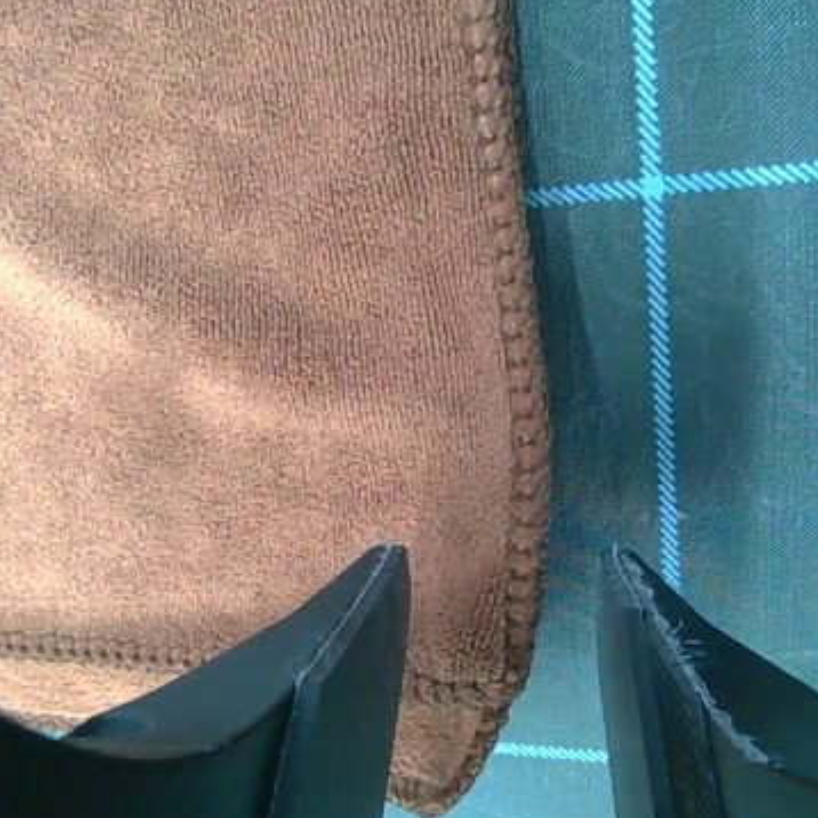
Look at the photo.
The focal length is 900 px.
[request] For this frame, decide whether the end effector is aligned with the brown towel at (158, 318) to within 0.03 m.
[reply] no
[request] Does the TCP fall short of the brown towel after 0.028 m along its heading?
[reply] yes
